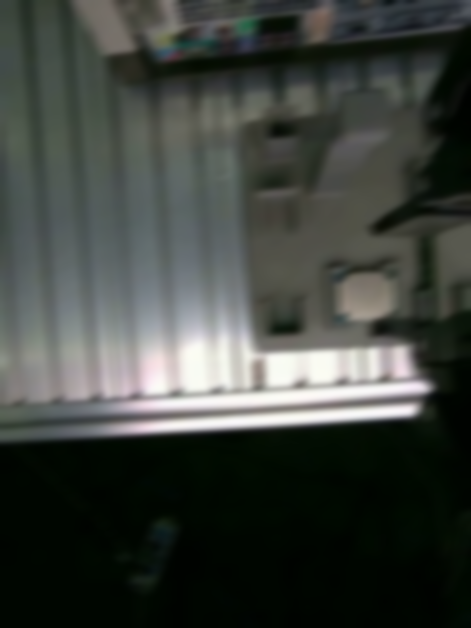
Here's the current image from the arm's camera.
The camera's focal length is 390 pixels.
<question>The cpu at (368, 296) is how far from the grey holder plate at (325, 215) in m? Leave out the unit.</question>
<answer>0.085</answer>
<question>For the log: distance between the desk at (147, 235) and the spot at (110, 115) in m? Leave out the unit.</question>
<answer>0.121</answer>
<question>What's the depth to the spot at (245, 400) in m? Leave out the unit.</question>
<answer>0.373</answer>
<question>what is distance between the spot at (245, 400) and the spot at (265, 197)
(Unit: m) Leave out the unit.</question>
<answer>0.188</answer>
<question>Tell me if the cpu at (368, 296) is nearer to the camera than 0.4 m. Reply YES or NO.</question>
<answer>YES.</answer>
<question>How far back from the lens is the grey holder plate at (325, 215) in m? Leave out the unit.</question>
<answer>0.358</answer>
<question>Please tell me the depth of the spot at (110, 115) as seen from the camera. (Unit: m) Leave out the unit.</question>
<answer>0.371</answer>
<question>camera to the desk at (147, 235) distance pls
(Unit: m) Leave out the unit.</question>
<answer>0.373</answer>
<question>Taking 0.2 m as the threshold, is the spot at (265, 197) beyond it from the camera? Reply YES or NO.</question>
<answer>YES.</answer>
